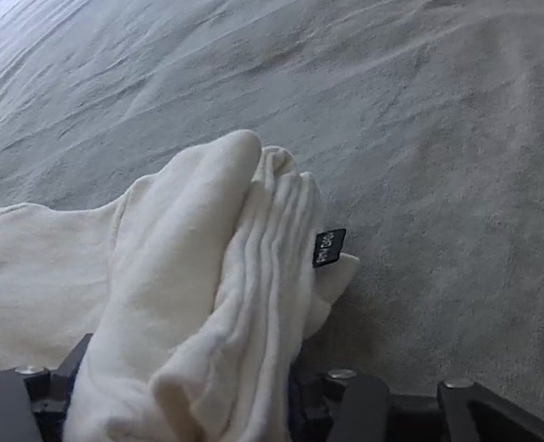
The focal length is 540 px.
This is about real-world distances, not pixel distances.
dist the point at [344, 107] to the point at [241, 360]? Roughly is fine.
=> Approximately 0.19 m
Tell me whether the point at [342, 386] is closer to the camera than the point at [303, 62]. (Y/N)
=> Y
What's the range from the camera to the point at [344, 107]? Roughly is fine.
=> Approximately 0.28 m
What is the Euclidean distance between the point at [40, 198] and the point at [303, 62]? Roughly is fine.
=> Approximately 0.20 m
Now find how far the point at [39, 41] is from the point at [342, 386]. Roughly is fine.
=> Approximately 0.70 m
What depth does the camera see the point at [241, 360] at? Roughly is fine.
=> Approximately 0.11 m
